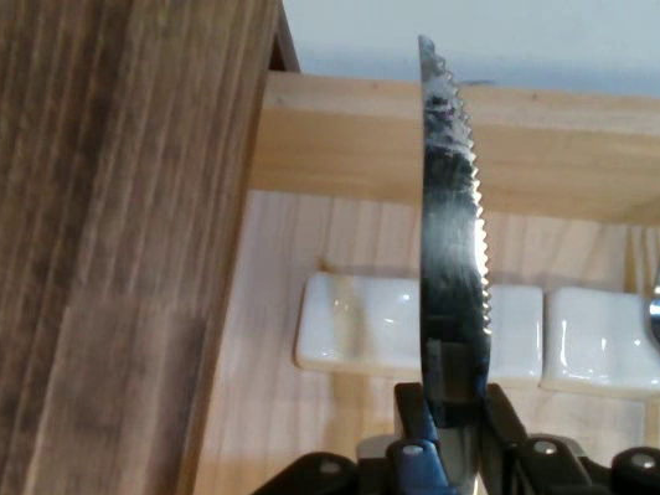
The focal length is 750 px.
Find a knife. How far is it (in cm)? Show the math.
Location: (453, 319)
Edge pixels: (421, 276), (485, 274)
Size in pixels = sqrt((485 - 421)**2 + (276 - 274)**2) = 64 px
Actual size ~ 1.4 cm
Depth = focal length * actual size / size in pixels = 750 * 1.4 / 64 = 16.4 cm
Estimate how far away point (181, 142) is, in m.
0.257
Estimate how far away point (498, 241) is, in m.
0.346
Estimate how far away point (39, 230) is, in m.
0.256
